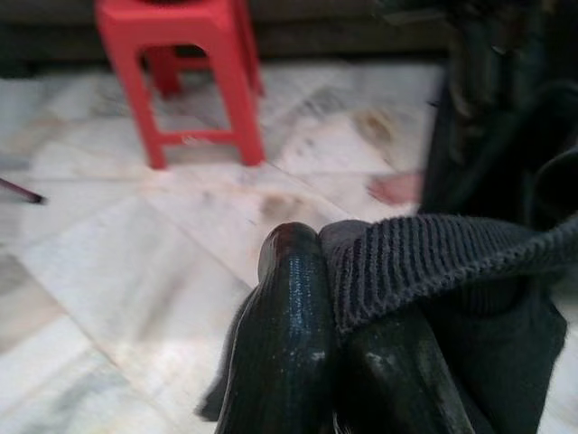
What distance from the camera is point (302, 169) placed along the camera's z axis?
1.079 m

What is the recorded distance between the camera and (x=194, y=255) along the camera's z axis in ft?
2.980

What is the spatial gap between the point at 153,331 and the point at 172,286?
10.9cm

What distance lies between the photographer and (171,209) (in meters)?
0.968

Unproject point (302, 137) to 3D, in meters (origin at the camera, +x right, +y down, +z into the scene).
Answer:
(0.035, -0.244, 1.145)

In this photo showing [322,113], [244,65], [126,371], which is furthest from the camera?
[322,113]

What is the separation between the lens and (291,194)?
102.1 cm

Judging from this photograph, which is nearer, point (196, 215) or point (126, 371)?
point (126, 371)

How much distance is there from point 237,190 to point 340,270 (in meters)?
0.967

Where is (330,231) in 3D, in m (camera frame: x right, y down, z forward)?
(0.009, 0.004, 0.086)

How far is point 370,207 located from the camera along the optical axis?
999mm

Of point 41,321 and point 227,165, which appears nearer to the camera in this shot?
point 41,321

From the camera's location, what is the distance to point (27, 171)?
1029mm

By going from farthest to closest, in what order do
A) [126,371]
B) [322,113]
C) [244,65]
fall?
1. [322,113]
2. [244,65]
3. [126,371]

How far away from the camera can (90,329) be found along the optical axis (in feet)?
2.676

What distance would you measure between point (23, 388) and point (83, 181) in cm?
52.0

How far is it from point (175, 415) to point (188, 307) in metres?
0.221

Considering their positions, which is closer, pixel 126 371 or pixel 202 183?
pixel 126 371

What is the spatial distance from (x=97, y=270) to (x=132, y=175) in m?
0.281

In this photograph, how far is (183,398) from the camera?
2.473 ft

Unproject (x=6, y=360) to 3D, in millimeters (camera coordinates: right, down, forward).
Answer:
(-620, 314, 791)

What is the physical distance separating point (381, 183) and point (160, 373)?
0.735 meters

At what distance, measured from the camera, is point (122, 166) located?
103.3 centimetres
